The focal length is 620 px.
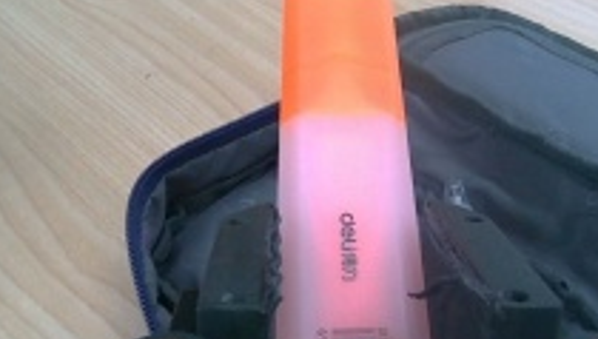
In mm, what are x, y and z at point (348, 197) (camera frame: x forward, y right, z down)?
(99, 8, 5)

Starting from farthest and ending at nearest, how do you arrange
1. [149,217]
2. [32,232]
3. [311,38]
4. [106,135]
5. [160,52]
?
1. [160,52]
2. [106,135]
3. [32,232]
4. [149,217]
5. [311,38]

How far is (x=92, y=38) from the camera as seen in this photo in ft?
1.100

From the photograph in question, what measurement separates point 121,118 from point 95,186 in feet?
0.138

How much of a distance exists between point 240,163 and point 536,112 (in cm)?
11.0

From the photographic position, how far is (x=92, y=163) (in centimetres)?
27.3

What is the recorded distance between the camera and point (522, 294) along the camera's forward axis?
7.2cm

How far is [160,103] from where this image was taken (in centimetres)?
29.6

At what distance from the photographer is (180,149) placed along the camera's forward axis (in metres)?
0.214

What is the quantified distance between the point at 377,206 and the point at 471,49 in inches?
7.46

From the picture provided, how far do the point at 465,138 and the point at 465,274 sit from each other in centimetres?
16.3

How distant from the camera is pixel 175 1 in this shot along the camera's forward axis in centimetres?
35.4

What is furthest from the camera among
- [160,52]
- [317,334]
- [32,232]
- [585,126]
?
[160,52]

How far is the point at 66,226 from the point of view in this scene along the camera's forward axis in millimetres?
250

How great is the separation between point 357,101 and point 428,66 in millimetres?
136

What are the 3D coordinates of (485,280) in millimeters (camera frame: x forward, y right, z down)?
(75, 23, 14)

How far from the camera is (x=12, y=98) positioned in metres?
0.306

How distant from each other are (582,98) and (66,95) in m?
0.232

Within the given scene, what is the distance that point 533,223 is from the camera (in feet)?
0.718

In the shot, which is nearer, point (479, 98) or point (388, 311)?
point (388, 311)

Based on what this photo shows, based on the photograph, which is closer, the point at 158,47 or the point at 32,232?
the point at 32,232

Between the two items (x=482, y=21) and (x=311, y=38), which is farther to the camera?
(x=482, y=21)

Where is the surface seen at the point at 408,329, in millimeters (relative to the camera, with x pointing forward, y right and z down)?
(88, 16, 23)
